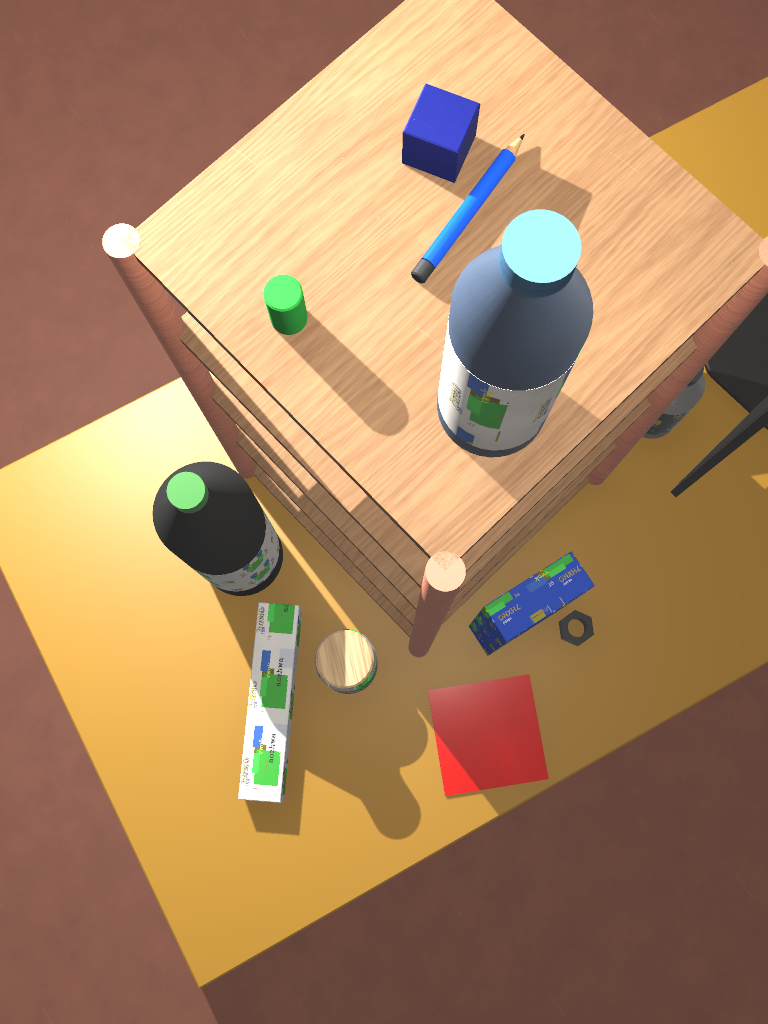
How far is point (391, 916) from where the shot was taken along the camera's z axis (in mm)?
1665

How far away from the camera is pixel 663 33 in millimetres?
1998

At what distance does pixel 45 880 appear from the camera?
1680mm

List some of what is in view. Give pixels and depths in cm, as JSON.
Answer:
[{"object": "cylinder", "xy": [285, 304], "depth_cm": 54.7}, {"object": "bottle", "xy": [218, 528], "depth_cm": 83.9}]

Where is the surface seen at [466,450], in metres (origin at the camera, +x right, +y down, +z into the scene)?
(0.046, -0.034, 0.567)

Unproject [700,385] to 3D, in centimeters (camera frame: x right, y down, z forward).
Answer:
(31.5, -12.6, 101.6)

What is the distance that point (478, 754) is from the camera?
1.052m

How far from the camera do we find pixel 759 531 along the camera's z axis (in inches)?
43.40

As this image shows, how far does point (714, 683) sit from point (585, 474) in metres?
0.283

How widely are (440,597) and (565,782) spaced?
123.0 centimetres

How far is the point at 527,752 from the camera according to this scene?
105.2 centimetres

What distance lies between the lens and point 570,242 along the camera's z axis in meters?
0.384

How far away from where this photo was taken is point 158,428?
1.131 meters

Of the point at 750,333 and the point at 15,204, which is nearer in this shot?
the point at 750,333

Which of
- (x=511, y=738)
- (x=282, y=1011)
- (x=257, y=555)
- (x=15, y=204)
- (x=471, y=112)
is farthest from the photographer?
(x=15, y=204)

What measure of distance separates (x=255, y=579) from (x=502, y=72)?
561 millimetres

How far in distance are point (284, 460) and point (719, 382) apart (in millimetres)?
548

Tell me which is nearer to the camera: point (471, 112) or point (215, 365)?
point (471, 112)
